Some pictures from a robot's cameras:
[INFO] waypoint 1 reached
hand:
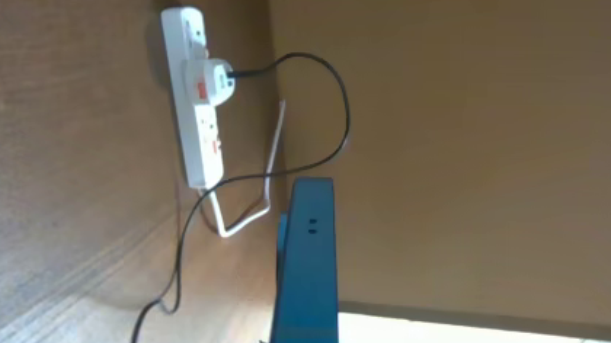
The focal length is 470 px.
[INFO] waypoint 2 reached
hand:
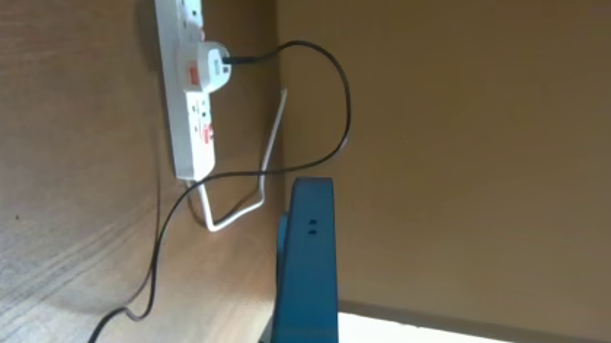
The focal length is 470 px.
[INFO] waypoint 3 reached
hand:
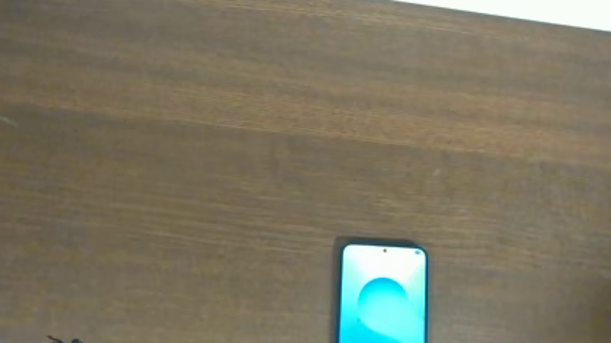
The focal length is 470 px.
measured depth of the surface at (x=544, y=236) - 42.9 cm
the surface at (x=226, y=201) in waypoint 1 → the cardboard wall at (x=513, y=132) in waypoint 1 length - 52.8 cm
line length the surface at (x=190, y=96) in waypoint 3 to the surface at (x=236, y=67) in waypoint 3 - 5.1 cm
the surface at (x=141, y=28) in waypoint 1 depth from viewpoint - 49.2 cm
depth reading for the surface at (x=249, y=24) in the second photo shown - 74.3 cm
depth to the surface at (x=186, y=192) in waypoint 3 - 40.7 cm
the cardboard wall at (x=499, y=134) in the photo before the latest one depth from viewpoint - 81.7 cm
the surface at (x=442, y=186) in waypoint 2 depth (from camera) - 87.0 cm
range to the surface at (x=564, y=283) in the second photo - 86.0 cm
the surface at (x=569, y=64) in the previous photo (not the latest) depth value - 76.0 cm
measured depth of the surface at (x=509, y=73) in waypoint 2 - 78.7 cm
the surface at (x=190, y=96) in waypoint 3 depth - 43.0 cm
